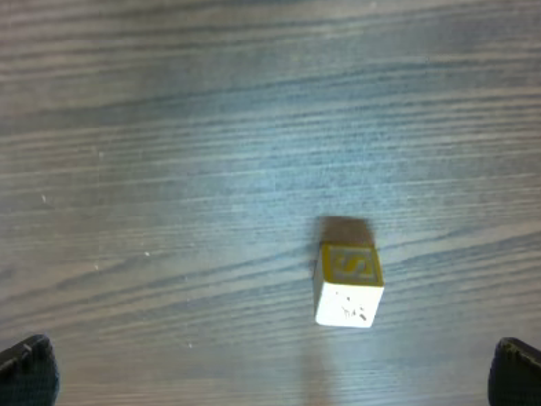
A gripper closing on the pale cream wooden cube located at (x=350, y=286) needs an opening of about 3 cm.
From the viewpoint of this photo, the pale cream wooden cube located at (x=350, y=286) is 21 cm away.
